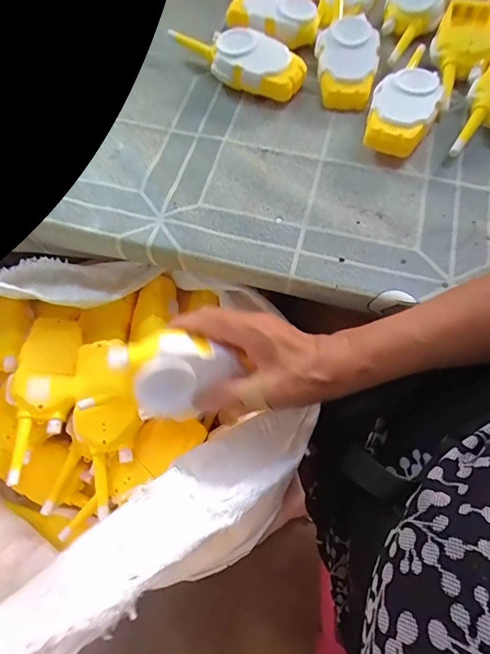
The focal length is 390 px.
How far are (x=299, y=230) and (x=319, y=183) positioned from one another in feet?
0.189

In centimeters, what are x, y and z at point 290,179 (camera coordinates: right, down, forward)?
(4.4, -14.5, 38.3)

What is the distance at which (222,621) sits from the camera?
0.824 meters

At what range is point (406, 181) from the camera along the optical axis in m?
0.383

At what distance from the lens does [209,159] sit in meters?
0.393

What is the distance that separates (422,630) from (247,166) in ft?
1.220

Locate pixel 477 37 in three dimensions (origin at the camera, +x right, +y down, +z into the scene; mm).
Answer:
(259, -324, 435)

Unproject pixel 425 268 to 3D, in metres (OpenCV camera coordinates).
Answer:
(0.160, -0.052, 0.348)

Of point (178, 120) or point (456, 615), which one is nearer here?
point (456, 615)

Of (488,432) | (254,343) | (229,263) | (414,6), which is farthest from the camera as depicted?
(414,6)

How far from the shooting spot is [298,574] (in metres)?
0.865

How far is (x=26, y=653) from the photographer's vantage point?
187 mm

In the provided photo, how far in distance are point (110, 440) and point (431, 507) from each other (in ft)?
0.945

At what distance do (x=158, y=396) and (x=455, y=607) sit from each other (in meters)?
0.200

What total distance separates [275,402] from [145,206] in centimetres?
22.8

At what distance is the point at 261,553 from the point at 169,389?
2.487 feet

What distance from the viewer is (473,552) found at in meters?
0.158

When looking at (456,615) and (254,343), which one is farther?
(254,343)

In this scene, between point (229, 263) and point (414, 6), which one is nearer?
point (229, 263)

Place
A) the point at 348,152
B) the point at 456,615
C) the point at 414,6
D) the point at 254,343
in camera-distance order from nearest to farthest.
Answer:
the point at 456,615 → the point at 254,343 → the point at 348,152 → the point at 414,6

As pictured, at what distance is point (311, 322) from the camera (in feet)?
1.487

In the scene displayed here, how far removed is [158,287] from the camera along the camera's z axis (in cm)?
42.6

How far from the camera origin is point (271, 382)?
0.276 m
